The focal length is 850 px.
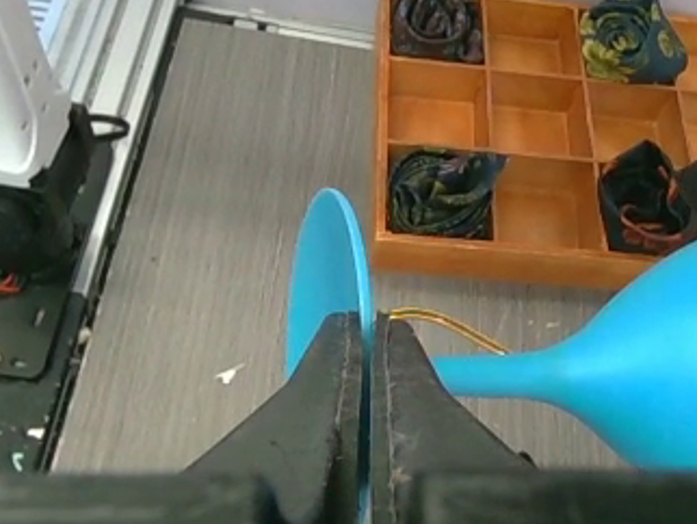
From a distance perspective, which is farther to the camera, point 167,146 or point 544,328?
point 167,146

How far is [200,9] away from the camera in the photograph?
0.783m

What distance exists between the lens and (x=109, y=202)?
2.134ft

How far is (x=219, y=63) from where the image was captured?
72.8 cm

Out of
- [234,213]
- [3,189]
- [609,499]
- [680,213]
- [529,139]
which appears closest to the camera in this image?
[609,499]

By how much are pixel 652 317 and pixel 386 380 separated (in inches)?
3.46

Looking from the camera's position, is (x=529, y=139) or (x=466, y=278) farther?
(x=529, y=139)

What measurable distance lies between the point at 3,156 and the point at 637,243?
16.86 inches

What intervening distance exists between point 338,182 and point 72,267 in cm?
21.2

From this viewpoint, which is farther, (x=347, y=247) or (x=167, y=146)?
(x=167, y=146)

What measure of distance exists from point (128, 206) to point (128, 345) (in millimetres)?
114

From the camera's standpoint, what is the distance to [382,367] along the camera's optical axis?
0.381 feet

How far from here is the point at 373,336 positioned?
0.133 metres

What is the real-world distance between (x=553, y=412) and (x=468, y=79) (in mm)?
280

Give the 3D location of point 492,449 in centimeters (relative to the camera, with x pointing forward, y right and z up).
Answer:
(8.6, 1.5, -1.9)

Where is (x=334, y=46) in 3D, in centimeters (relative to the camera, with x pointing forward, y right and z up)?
(75.1, -1.2, 19.2)

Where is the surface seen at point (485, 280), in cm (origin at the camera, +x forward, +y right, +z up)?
(65.6, 10.7, -1.4)

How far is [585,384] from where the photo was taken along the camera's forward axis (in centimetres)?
17.5

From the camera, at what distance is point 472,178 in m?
0.611

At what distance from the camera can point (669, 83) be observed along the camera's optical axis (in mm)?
711

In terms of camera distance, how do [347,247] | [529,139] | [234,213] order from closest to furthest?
[347,247] → [234,213] → [529,139]

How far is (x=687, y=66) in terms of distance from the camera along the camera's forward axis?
0.773 metres

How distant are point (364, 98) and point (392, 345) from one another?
621 mm
